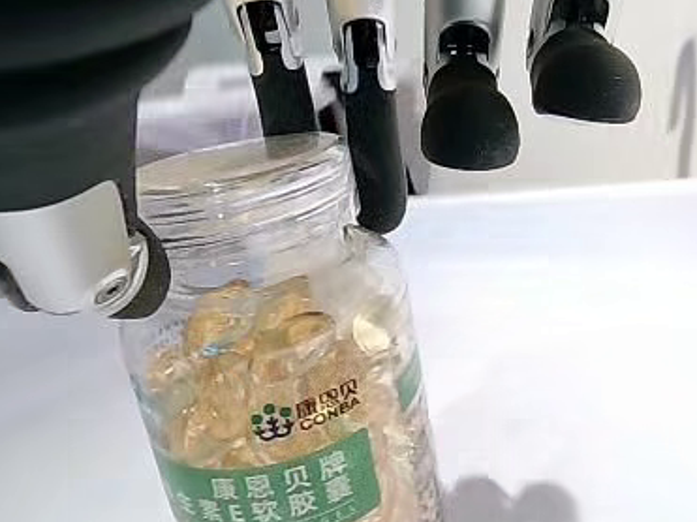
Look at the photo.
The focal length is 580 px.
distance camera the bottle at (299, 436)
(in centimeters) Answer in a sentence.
It's 8.7 cm away.
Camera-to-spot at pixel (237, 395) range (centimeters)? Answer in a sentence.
It's roughly 8.6 cm from the lens.
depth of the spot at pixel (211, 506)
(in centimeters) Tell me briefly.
About 9.1 cm from the camera.
